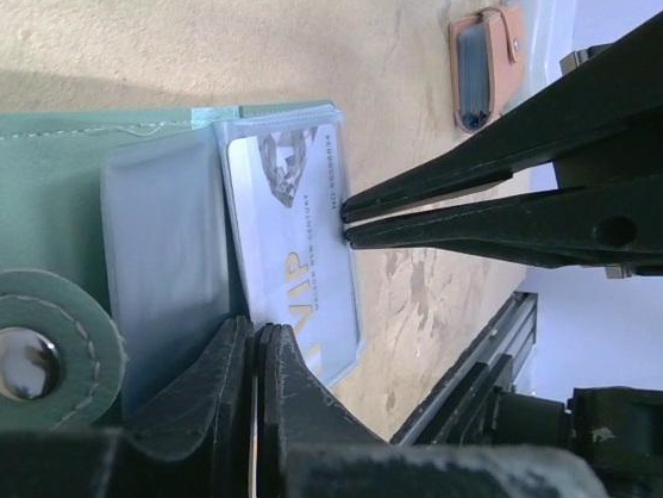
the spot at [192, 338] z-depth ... 4.7 in
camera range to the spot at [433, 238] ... 6.3 in
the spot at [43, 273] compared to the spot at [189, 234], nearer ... The spot at [43, 273]
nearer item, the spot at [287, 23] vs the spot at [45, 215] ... The spot at [45, 215]
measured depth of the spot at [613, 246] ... 5.2 in
